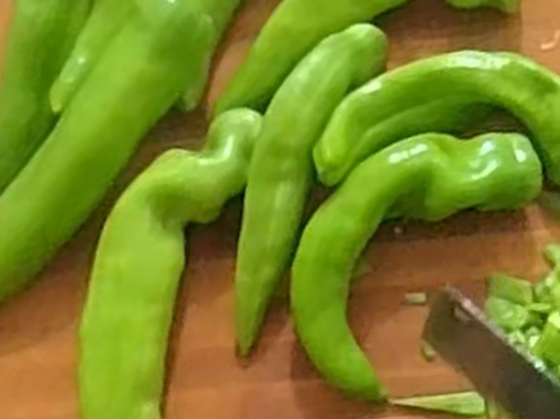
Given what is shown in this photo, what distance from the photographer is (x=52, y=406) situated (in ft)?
1.700

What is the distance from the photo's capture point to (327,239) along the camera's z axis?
473 mm

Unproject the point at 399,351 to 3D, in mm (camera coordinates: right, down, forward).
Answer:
(59, 70, 502)

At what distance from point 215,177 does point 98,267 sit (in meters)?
0.070

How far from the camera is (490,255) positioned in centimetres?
50.9

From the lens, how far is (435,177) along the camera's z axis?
1.553 ft

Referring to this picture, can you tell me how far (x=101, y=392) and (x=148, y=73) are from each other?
150 millimetres

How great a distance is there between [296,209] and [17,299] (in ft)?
0.491

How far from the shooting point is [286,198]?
491mm

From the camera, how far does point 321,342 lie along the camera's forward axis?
0.480m

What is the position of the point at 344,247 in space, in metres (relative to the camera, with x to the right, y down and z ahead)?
(0.030, 0.018, 0.474)

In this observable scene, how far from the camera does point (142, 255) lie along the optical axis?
0.493 meters

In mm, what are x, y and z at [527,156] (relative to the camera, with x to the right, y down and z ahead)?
(119, -26, 485)

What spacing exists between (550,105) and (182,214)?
18.4 cm

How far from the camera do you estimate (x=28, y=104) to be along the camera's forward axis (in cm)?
53.2

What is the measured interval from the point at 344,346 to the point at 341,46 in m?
0.145

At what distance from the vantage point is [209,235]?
0.522 m
